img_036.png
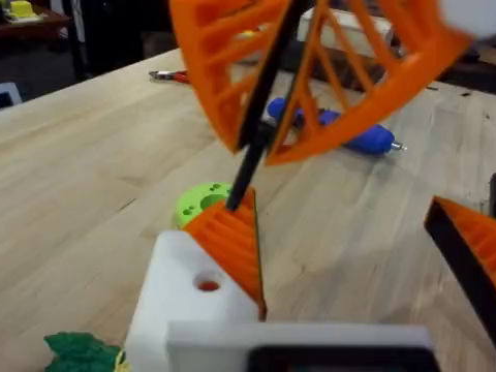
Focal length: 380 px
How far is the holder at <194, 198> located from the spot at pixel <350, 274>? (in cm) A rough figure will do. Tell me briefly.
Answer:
approx 19 cm
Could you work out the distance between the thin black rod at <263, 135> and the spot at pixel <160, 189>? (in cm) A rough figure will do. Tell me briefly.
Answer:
About 35 cm, straight-line.
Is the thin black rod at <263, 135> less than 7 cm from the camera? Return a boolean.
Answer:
false
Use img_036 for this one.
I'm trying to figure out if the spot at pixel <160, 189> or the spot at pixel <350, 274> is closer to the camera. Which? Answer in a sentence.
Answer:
The spot at pixel <350, 274> is closest.
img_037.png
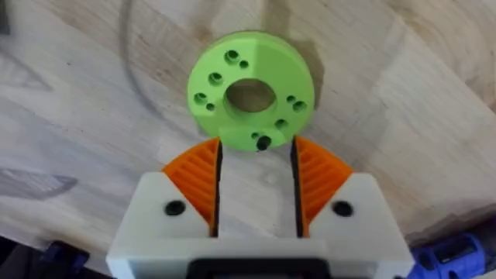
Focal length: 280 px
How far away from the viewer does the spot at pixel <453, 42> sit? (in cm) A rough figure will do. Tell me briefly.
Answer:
19 cm.
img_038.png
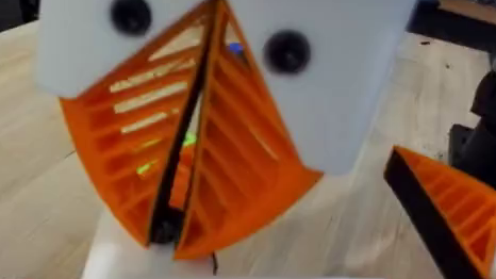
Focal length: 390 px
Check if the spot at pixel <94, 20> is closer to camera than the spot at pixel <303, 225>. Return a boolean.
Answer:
true
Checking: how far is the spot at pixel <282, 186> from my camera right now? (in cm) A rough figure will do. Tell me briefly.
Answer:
Roughly 13 cm.
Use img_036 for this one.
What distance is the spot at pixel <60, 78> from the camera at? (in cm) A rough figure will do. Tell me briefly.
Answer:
Looks like 305 cm.
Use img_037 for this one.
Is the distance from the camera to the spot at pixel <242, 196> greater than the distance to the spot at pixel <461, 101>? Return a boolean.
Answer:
true
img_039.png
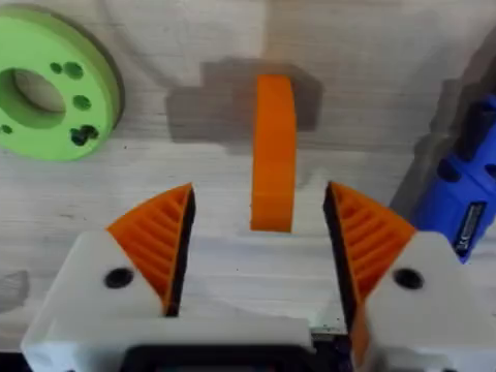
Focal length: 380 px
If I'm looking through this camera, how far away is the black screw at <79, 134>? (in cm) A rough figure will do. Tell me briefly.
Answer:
22 cm from the camera.
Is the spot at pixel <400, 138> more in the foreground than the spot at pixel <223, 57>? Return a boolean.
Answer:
false
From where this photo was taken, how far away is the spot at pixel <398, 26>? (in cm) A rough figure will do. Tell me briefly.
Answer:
About 20 cm.
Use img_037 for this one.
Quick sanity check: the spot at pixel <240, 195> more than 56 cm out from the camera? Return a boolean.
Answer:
false
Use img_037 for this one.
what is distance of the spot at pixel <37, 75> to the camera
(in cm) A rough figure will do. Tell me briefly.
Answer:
Maybe 22 cm.
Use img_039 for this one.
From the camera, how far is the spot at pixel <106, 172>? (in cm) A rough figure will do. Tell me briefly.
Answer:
27 cm from the camera.
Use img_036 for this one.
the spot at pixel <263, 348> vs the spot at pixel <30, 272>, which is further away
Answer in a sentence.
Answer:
I think the spot at pixel <30, 272>.
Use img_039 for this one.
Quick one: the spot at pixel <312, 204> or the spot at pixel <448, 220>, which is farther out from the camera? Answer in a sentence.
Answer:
I think the spot at pixel <312, 204>.
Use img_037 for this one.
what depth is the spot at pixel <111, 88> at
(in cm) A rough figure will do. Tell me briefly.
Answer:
Somewhere near 22 cm.
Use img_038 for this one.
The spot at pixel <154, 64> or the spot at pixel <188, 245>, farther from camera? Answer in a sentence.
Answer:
My answer is the spot at pixel <188, 245>.
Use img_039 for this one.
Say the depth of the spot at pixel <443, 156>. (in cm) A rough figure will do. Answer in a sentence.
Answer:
The spot at pixel <443, 156> sits about 25 cm away.
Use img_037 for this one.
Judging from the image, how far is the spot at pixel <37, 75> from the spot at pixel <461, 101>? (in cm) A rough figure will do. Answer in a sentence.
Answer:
That's roughly 32 cm.
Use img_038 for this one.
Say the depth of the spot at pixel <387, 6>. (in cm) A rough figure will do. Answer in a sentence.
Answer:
That's 10 cm.
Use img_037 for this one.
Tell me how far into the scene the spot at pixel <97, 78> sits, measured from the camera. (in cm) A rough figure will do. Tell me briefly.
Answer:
21 cm.
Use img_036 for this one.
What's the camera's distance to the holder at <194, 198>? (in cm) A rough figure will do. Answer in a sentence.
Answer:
The camera is 42 cm from the holder at <194, 198>.
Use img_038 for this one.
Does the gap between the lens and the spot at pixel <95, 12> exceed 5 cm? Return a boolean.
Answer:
true
